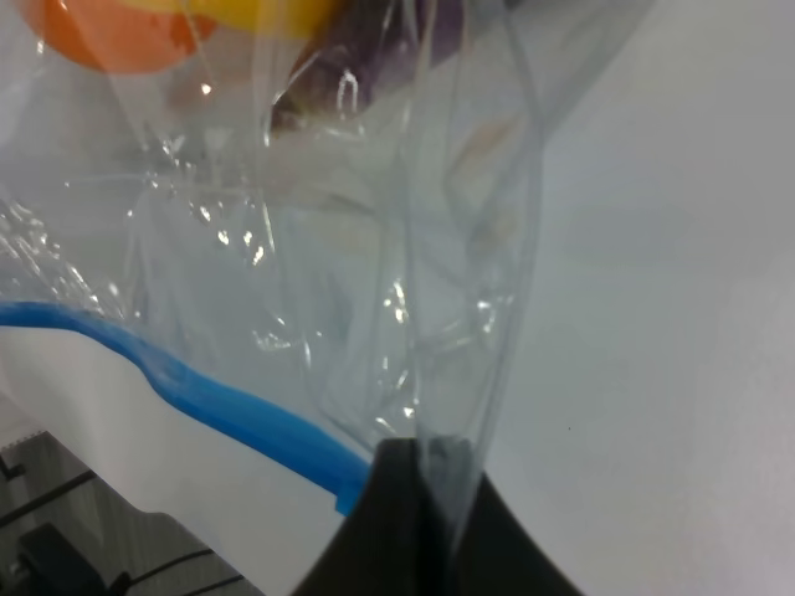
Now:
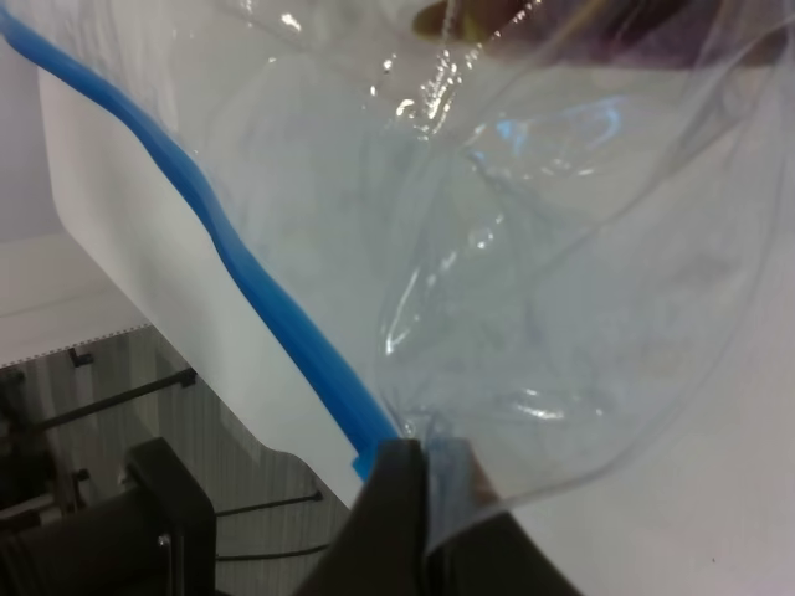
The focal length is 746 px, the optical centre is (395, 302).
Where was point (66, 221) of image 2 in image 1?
out of view
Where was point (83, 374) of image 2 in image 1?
[18, 486]
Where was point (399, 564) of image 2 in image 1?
on the gripper
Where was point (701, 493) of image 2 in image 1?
hidden
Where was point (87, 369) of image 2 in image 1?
[21, 480]
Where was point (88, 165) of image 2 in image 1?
out of view
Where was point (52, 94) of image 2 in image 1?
out of view
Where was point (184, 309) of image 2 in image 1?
[51, 397]
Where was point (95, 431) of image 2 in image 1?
hidden
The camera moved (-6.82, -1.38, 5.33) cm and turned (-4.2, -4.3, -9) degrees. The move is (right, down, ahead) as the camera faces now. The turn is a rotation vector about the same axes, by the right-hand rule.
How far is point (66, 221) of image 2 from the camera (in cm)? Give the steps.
Match in image 1: out of view, so can't triangulate
Depth by eye ≈ 66.8 cm
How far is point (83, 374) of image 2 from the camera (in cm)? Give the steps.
Match in image 1: (18, 486)
Lens distortion: small
Without the rotation = (18, 486) rotated by (4.2, 4.3, 9) degrees = (71, 370)
Disparity in x = 71 − 83 = -12 px
Pixels from centre = 71 − 395 = -324 px
Depth = (focal length × move right − pixels from centre × move ahead) ÷ disparity = (746 × (-6.82) − (-324) × 5.33) ÷ (-12) = (-5087.72 − (-1726.92)) ÷ (-12) = -3360.8 ÷ (-12) = 280.1 cm
